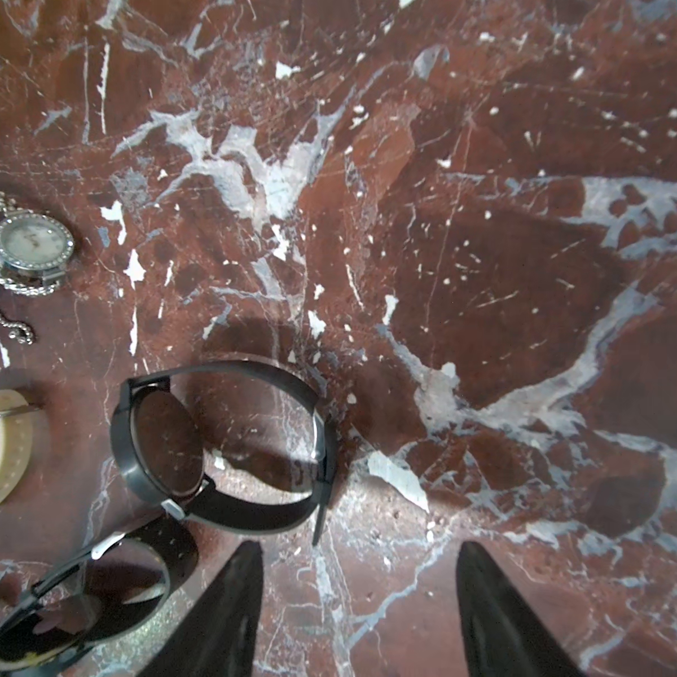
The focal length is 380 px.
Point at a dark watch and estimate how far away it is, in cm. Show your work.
Position in the image: (186, 492)
Edge pixels: (112, 419), (335, 464)
Apparent size = √((335 - 112)² + (464 - 419)²) = 227 px
Physical size ≈ 7.5 cm
Depth = focal length · physical size / apparent size = 380 · 7.5 / 227 = 12.6 cm
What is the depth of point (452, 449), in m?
0.136
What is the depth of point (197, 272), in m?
0.154
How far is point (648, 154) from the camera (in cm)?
11.6
